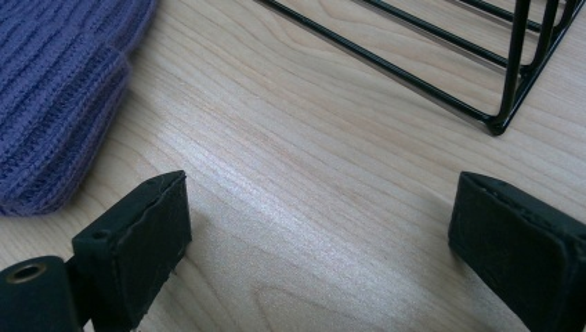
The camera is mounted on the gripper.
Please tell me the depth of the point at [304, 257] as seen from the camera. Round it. The camera is separated from the point at [304, 257] by 10 cm.
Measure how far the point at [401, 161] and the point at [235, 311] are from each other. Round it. The Euclidean distance from the point at [401, 161] to the point at [235, 311] measures 8 cm.
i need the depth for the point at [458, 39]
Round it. The distance between the camera and the point at [458, 39] comes out to 13 cm.
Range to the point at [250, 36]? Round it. The point at [250, 36] appears at a camera distance of 14 cm.
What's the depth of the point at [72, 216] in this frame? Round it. The estimated depth of the point at [72, 216] from the camera is 10 cm.
